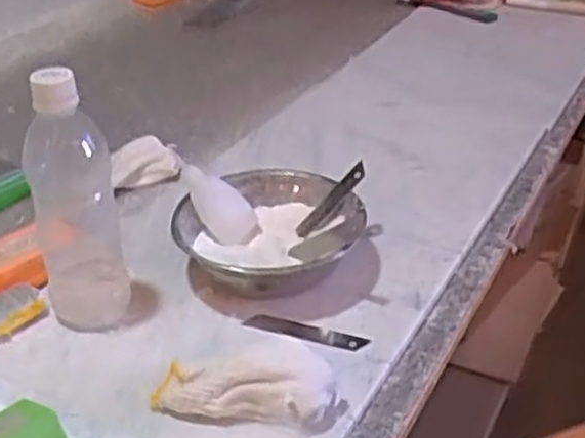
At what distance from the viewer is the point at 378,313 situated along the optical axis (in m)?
0.651

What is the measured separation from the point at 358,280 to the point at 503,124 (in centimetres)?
35.6

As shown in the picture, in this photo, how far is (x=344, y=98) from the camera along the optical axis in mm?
977

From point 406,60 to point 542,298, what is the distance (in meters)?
0.692

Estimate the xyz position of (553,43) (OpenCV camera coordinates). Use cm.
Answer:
(37.5, -25.2, 115.8)

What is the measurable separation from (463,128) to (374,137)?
0.105 metres

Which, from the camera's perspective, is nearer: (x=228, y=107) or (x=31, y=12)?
(x=228, y=107)

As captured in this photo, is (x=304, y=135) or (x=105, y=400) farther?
(x=304, y=135)

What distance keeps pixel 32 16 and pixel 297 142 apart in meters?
0.632

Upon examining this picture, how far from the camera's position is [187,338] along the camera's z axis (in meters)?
0.619

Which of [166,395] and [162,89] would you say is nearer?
[166,395]

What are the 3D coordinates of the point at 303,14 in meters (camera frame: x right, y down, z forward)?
(0.019, -0.338, 1.329)

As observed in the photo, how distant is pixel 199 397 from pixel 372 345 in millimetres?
147

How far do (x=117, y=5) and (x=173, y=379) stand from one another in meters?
0.948

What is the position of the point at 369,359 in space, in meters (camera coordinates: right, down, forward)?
(0.058, 0.106, 0.605)

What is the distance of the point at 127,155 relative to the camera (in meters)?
0.861

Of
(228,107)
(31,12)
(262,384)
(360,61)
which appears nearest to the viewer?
(262,384)

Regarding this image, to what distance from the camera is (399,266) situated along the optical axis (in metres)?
0.706

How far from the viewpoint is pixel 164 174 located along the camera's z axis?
2.760 feet

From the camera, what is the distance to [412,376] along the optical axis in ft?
1.992

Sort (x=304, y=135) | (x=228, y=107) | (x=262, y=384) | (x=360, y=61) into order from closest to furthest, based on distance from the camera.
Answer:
(x=262, y=384) → (x=304, y=135) → (x=228, y=107) → (x=360, y=61)

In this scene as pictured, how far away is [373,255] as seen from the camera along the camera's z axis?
72.8 centimetres

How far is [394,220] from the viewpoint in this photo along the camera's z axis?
764 millimetres
